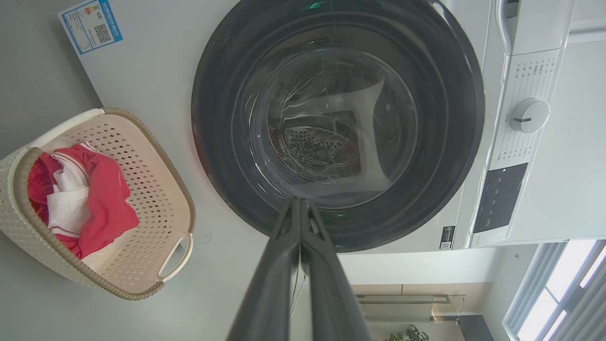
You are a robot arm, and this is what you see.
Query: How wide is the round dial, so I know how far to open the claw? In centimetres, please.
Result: 5.0
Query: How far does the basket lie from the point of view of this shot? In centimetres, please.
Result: 41.8
